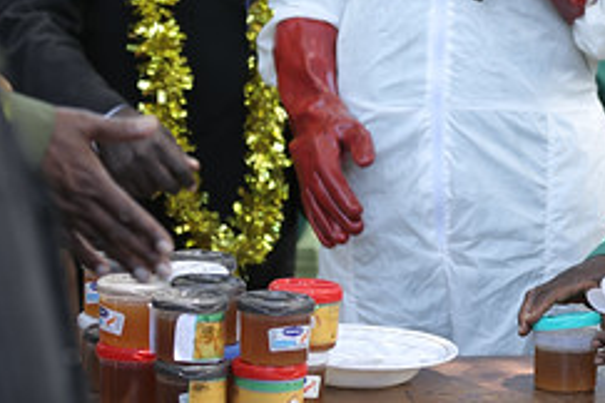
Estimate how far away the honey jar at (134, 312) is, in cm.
309.1
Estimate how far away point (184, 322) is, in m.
3.006
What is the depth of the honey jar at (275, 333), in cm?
302.1
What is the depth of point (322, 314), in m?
3.334
